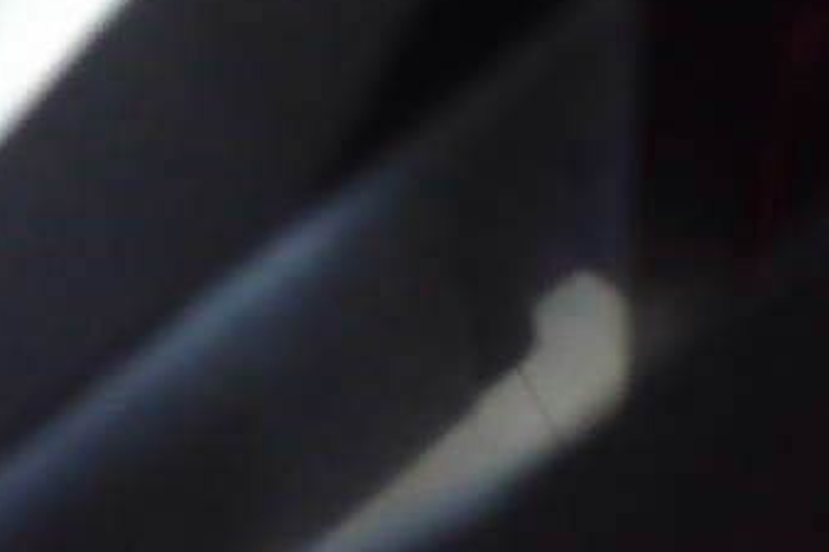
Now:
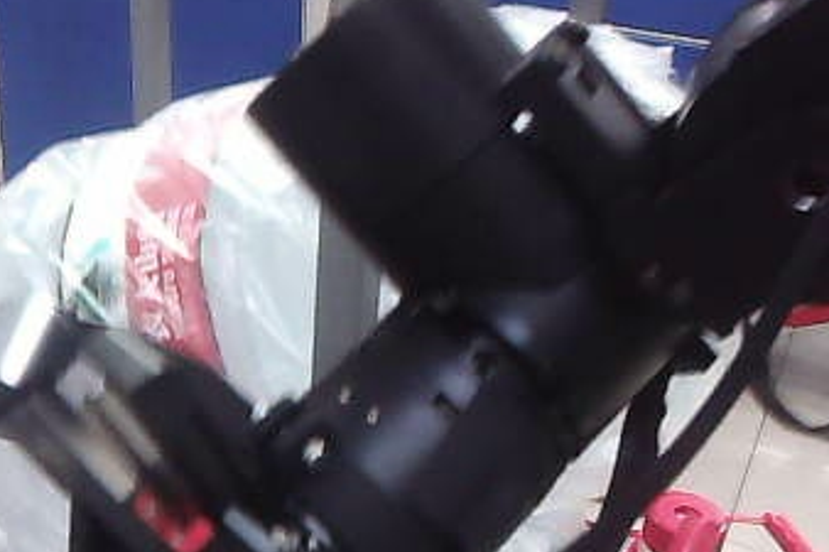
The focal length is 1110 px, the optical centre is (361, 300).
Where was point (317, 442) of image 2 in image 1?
moved
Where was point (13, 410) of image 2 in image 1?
moved
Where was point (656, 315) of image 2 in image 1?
moved
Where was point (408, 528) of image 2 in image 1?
moved
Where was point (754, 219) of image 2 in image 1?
moved
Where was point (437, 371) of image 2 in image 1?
moved
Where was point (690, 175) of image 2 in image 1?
moved
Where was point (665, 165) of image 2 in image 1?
moved
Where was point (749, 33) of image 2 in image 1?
moved
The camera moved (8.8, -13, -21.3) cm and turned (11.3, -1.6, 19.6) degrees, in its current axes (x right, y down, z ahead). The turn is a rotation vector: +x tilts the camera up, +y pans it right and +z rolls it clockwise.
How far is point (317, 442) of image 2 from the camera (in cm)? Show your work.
Match in image 1: it moved, so can't triangulate
Depth ≈ 23.7 cm
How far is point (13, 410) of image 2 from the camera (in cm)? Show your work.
Match in image 1: it moved, so can't triangulate
Depth ≈ 23.5 cm
